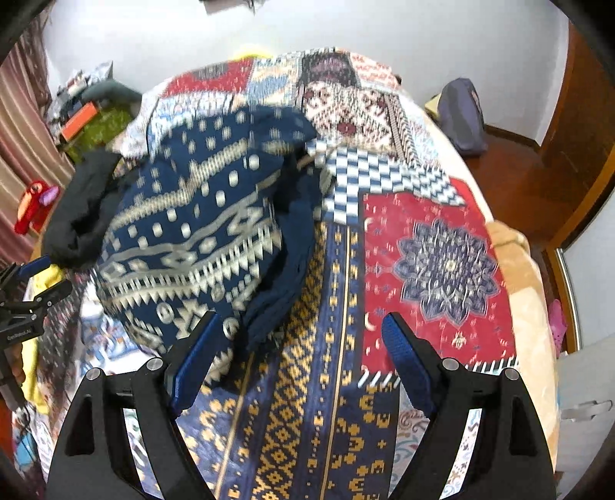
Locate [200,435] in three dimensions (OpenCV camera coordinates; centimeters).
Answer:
(-7.0, 12.7, 11.9)

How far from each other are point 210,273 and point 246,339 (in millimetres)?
56

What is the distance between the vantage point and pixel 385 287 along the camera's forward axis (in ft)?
0.695

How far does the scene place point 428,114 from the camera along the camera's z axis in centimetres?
108.4

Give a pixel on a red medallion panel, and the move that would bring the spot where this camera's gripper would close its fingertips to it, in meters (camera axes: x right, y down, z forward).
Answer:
(441, 269), offset (0.138, -0.021, 0.075)

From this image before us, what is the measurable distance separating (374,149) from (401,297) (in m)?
0.262

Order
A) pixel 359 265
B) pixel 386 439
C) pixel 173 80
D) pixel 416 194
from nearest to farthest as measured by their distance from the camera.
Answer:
pixel 386 439
pixel 359 265
pixel 416 194
pixel 173 80

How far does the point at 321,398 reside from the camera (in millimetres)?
154

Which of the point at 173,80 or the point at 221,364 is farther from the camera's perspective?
the point at 173,80

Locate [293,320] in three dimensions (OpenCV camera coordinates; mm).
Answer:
(-6, 58, 200)

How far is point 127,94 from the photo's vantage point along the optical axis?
100.4 cm

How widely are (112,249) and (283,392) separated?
0.615 ft

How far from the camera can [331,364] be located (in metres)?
0.173

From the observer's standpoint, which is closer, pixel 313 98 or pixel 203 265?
pixel 203 265

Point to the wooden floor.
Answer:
(515, 173)

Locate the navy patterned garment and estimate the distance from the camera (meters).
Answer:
(200, 239), 0.173 meters

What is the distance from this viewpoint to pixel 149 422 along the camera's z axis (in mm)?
43

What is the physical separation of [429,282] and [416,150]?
265 millimetres

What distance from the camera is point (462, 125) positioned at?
900mm

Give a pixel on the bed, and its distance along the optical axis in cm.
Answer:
[434,246], 21.8 cm

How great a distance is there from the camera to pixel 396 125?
14.78 inches
